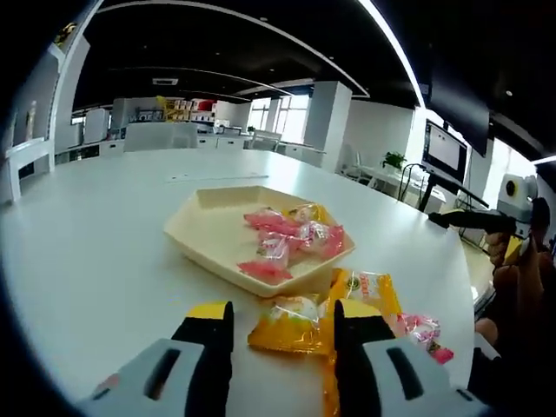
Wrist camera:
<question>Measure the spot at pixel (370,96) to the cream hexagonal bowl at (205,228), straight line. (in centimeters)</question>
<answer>539.2 centimeters</answer>
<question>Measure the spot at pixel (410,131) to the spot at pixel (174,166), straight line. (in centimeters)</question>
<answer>481.9 centimeters</answer>
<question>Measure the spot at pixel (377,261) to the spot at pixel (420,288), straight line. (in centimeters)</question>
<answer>7.7 centimeters</answer>
